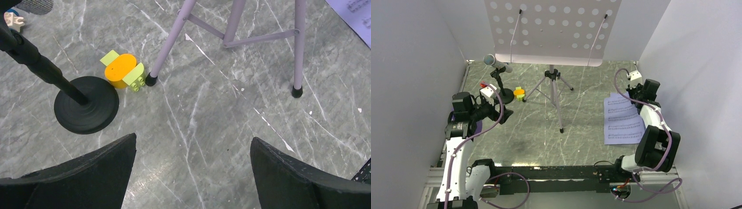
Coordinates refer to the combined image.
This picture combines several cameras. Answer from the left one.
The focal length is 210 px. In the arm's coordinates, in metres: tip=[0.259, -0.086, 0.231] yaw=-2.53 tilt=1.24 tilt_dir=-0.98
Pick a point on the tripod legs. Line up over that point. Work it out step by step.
Tripod legs: pixel (298, 47)
Going straight down, the gripper lands at: (190, 169)
Error right in the picture ≈ 0.161 m
Error up in the picture ≈ 0.172 m
Picture right, in the arm's axes = (cos(yaw), sin(yaw)) = (cos(-2.53), sin(-2.53)) = (-0.819, -0.574)
Picture up, in the arm's axes = (-sin(yaw), cos(yaw)) = (0.574, -0.819)
Move = error right * picture right + error up * picture up = 0.161 * (-0.819, -0.574) + 0.172 * (0.574, -0.819) = (-0.033, -0.233) m
Target = tip + move = (0.259, -0.086) + (-0.033, -0.233) = (0.226, -0.319) m
Distance to move = sqrt((-0.033)^2 + (-0.233)^2) = 0.235 m
Lined up before the move (within 0.02 m)? 0.235 >= 0.02, so no
